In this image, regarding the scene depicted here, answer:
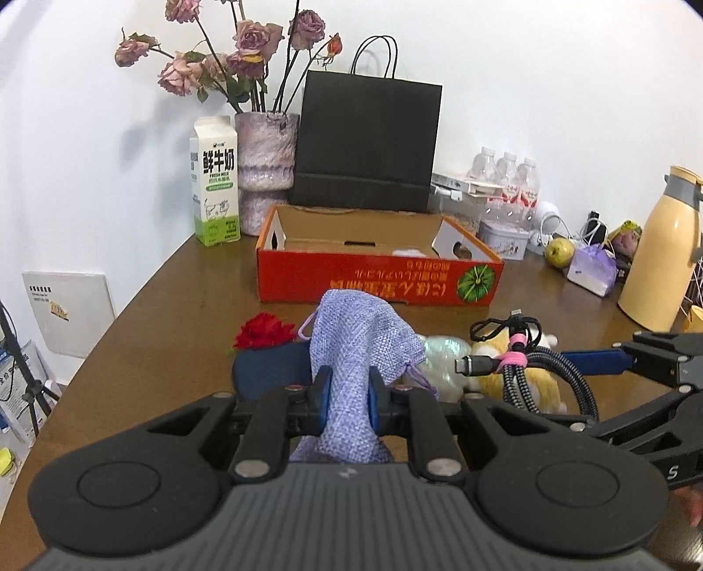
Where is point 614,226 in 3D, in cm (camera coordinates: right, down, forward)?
(84.0, -21.0, 76.9)

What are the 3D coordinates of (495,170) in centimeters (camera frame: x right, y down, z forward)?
(34.8, -29.2, 68.8)

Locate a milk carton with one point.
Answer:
(215, 179)

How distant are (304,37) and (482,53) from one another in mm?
428

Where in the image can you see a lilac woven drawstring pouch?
[356, 338]

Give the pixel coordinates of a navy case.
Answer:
[268,368]

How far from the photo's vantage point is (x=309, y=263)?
0.379m

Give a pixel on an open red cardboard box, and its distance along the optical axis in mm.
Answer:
[378,282], 404 mm

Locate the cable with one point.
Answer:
(584, 383)

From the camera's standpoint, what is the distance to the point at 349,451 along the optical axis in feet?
0.337

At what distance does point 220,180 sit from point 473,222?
497mm

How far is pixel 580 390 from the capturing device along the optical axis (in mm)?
179

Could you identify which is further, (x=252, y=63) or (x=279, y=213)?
(x=279, y=213)

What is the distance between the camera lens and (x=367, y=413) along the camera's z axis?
4.42 inches

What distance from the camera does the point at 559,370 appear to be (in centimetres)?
18.8

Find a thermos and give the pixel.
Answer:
(659, 254)

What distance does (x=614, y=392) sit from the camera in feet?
0.936

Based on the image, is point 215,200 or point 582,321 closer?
point 582,321

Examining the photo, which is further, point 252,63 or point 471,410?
point 252,63

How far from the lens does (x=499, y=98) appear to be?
1.983 ft

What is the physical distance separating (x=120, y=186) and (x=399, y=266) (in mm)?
707

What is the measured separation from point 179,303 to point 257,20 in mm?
602

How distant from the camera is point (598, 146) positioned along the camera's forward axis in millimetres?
652
